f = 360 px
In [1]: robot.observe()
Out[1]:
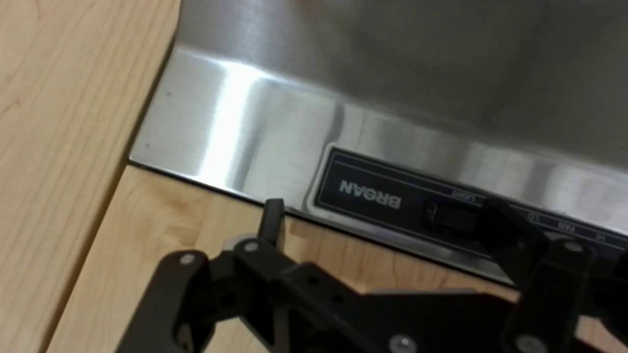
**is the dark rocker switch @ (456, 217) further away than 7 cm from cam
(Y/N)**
Y

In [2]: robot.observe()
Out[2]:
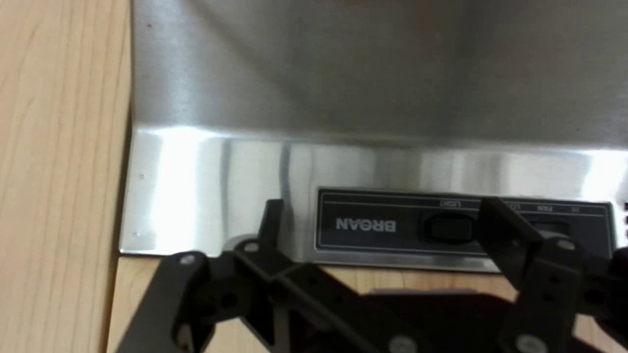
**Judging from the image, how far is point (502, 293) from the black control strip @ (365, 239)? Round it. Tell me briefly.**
The distance is about 7 cm.

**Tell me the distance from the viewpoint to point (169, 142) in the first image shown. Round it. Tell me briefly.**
I'd estimate 18 cm.

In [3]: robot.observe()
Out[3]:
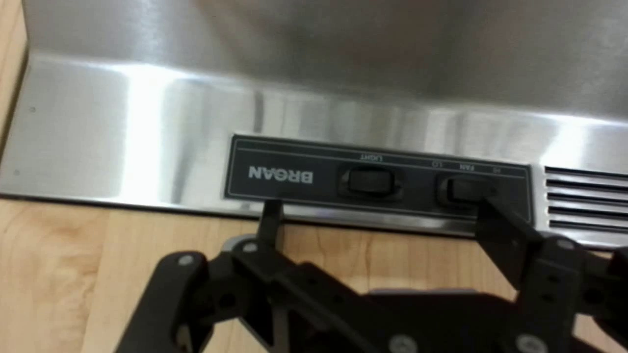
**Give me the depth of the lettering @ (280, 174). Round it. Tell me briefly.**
Maybe 17 cm.

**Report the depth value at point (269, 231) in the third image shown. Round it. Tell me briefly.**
About 13 cm.

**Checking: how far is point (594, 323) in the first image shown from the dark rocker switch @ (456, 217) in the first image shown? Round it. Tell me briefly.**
About 7 cm apart.

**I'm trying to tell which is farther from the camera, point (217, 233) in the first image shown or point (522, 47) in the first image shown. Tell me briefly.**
Point (217, 233) in the first image shown, I'd say.

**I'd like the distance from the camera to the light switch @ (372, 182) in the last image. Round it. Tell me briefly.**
I'd estimate 17 cm.

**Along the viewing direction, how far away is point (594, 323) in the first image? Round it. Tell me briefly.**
I'd estimate 16 cm.

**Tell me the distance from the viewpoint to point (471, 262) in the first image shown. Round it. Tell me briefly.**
Close to 16 cm.

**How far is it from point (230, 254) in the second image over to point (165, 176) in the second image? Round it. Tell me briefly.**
9 cm or so.

